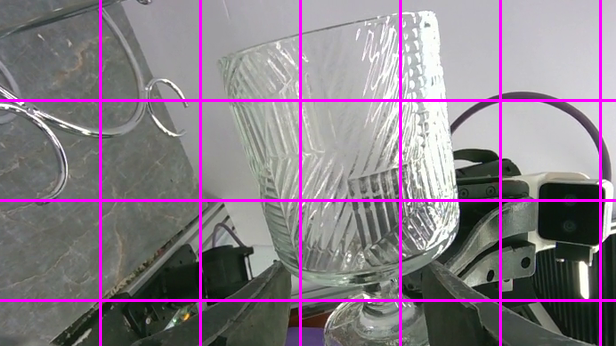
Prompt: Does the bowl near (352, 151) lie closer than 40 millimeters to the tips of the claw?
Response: No

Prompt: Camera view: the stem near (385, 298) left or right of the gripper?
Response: Right

